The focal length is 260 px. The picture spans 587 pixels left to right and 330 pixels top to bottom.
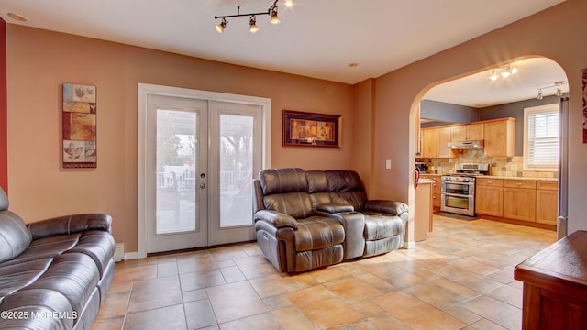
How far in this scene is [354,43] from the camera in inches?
120

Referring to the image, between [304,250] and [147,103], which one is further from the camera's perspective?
[147,103]

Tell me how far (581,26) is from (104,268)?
13.8ft

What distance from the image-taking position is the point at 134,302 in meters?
2.19

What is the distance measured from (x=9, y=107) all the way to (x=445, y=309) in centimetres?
447

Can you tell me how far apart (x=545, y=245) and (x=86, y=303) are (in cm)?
544

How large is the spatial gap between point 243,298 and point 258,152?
2138mm

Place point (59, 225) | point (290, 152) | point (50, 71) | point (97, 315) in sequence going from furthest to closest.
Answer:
point (290, 152) → point (50, 71) → point (59, 225) → point (97, 315)

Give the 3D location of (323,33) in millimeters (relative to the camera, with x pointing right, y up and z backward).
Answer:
(321, 1416, -2822)

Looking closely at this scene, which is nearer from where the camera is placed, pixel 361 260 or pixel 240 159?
pixel 361 260

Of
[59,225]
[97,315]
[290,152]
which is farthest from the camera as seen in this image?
[290,152]

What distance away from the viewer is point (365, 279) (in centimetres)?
269

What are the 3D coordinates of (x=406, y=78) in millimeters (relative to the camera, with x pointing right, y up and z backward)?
(1602, 1226, -3711)

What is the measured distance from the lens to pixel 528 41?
2.42 meters

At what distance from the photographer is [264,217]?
2982mm

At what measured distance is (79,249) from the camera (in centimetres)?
193

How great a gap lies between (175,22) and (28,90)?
5.54ft

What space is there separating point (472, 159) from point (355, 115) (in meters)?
3.82

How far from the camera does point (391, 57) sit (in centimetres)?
344

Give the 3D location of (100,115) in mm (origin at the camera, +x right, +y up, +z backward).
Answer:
(-2203, 560, -2994)

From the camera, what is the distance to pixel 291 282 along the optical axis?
2.60 m

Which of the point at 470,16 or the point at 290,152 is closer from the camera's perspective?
the point at 470,16

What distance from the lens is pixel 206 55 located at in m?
3.41
